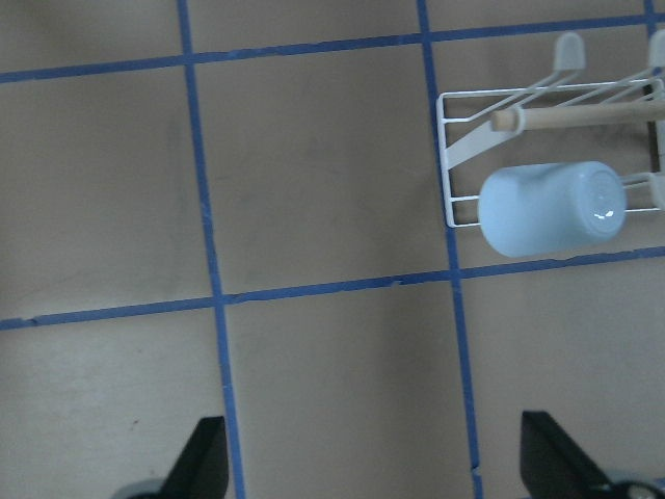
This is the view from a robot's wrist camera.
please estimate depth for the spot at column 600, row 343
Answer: about 49.1 centimetres
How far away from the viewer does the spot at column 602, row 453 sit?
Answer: about 49.2 centimetres
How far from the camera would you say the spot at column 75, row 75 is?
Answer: about 46.9 centimetres
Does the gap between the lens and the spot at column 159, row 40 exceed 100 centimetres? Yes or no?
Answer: no
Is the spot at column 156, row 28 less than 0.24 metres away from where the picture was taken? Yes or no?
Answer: no
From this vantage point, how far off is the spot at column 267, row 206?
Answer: about 47.7 centimetres
